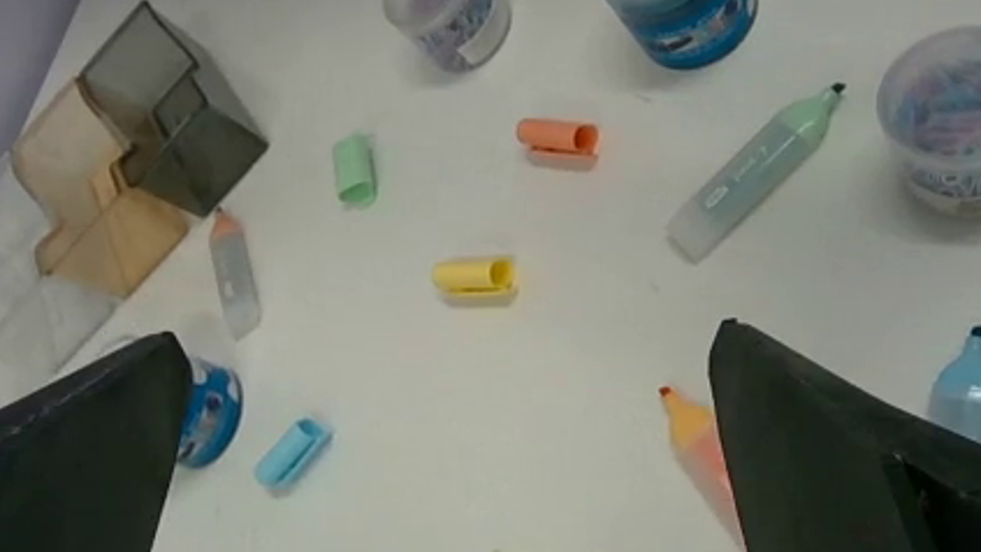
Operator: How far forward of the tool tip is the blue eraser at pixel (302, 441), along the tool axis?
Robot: 14.9 cm
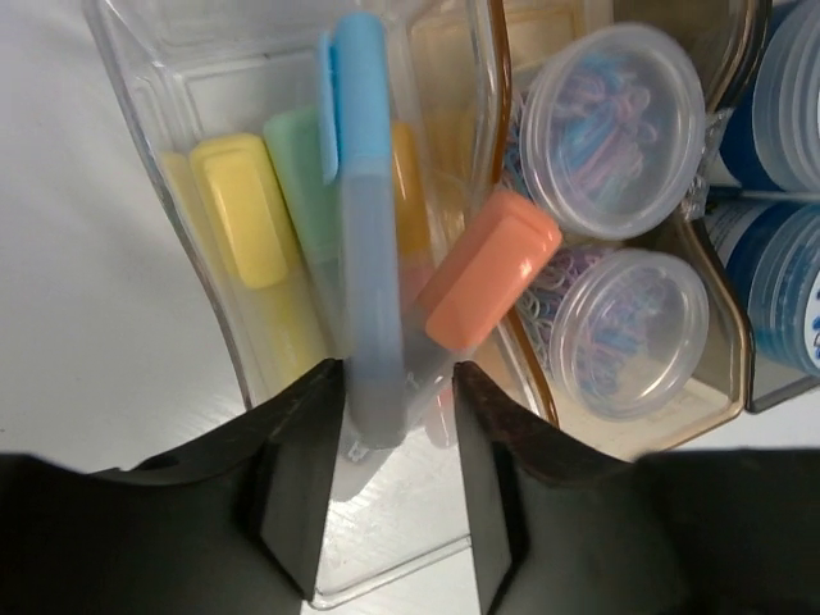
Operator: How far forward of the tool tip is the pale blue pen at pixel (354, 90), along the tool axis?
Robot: 3.9 cm
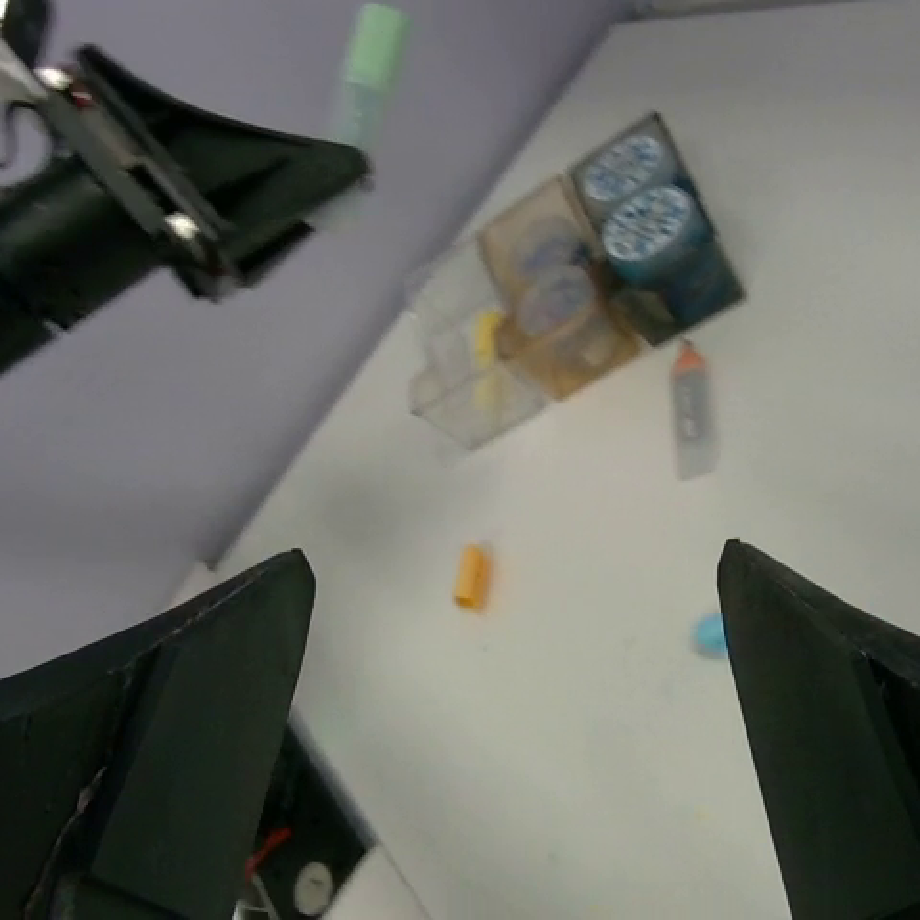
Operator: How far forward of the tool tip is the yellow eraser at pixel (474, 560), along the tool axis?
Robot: 19.9 cm
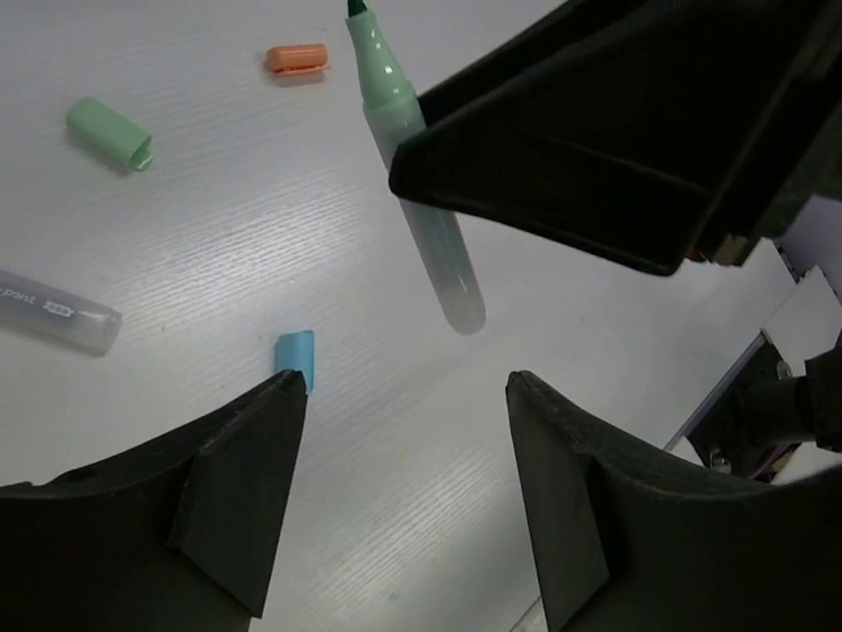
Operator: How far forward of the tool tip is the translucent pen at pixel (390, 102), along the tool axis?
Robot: 4.4 cm
